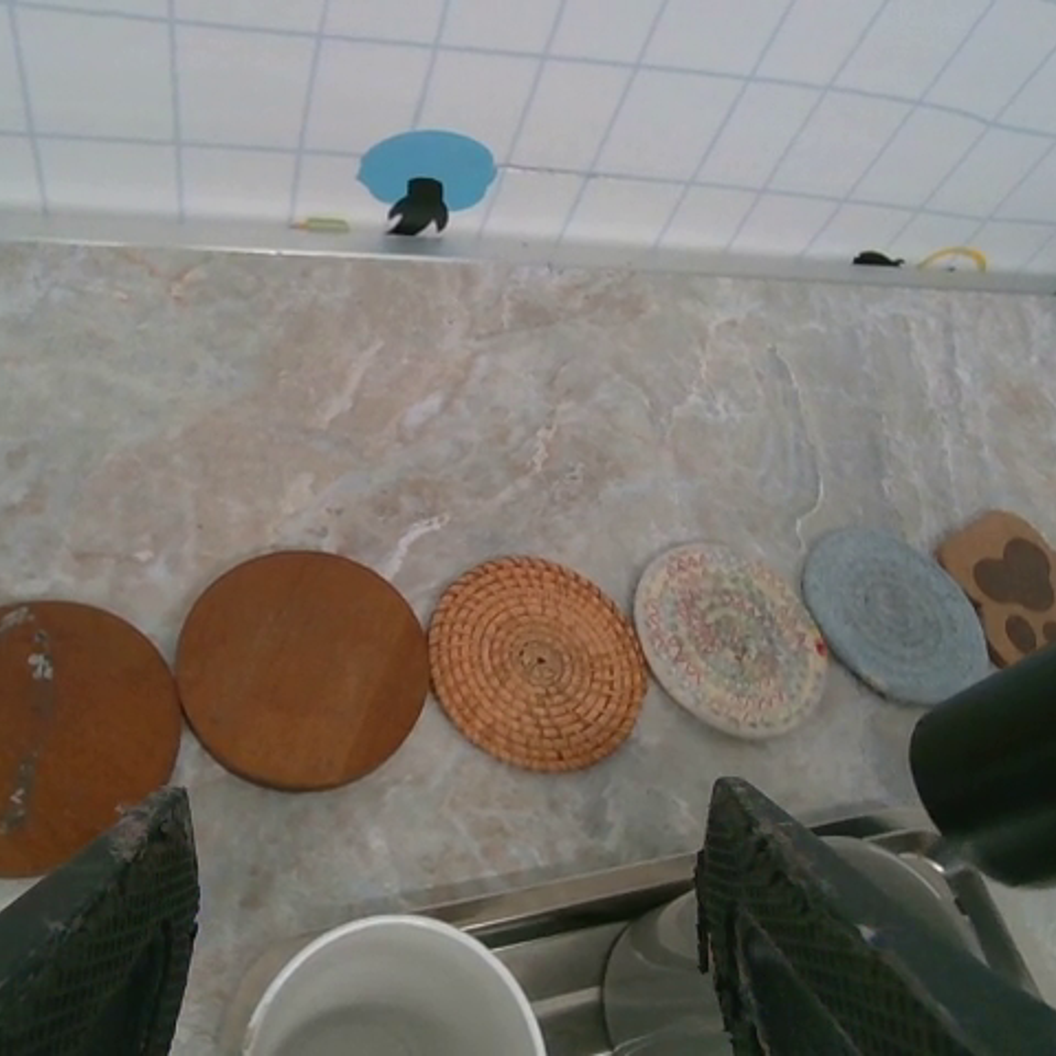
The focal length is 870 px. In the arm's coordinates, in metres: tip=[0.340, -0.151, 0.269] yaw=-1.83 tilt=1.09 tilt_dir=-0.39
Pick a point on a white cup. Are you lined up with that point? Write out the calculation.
White cup: pixel (383, 984)
Where the gripper would land, going straight down: (291, 1000)
Offset right in the image ≈ 0.035 m
Offset up in the image ≈ 0.010 m
Image right, in the arm's axes = (cos(yaw), sin(yaw)) = (cos(-1.83), sin(-1.83)) = (-0.256, -0.967)
Image up, in the arm's axes = (-sin(yaw), cos(yaw)) = (0.967, -0.256)
Move = offset right * image right + offset up * image up = 0.035 * (-0.256, -0.967) + 0.010 * (0.967, -0.256) = (0.001, -0.036) m
New position = tip + move = (0.340, -0.151) + (0.001, -0.036) = (0.341, -0.187) m
Distance to move = sqrt(0.001^2 + (-0.036)^2) = 0.036 m
Lined up (within 0.02 m)? 0.036 >= 0.02, so no
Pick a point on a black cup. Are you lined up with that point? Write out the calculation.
Black cup: pixel (1028, 760)
Where the gripper would land, going straight down: (291, 1000)
Offset right in the image ≈ 0.249 m
Offset up in the image ≈ 0.076 m
Image right, in the arm's axes = (cos(yaw), sin(yaw)) = (cos(-1.83), sin(-1.83)) = (-0.256, -0.967)
Image up, in the arm's axes = (-sin(yaw), cos(yaw)) = (0.967, -0.256)
Move = offset right * image right + offset up * image up = 0.249 * (-0.256, -0.967) + 0.076 * (0.967, -0.256) = (0.010, -0.260) m
New position = tip + move = (0.340, -0.151) + (0.010, -0.260) = (0.350, -0.411) m
Distance to move = sqrt(0.010^2 + (-0.260)^2) = 0.260 m
Lined up (within 0.02 m)? 0.260 >= 0.02, so no
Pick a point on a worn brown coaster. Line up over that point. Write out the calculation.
Worn brown coaster: pixel (31, 724)
Where the gripper would land, going straight down: (291, 1000)
Offset right in the image ≈ -0.102 m
Offset up in the image ≈ 0.098 m
Image right, in the arm's axes = (cos(yaw), sin(yaw)) = (cos(-1.83), sin(-1.83)) = (-0.256, -0.967)
Image up, in the arm's axes = (-sin(yaw), cos(yaw)) = (0.967, -0.256)
Move = offset right * image right + offset up * image up = -0.102 * (-0.256, -0.967) + 0.098 * (0.967, -0.256) = (0.121, 0.074) m
New position = tip + move = (0.340, -0.151) + (0.121, 0.074) = (0.461, -0.077) m
Distance to move = sqrt(0.121^2 + 0.074^2) = 0.142 m
Lined up before moving (within 0.02 m)? 0.142 >= 0.02, so no
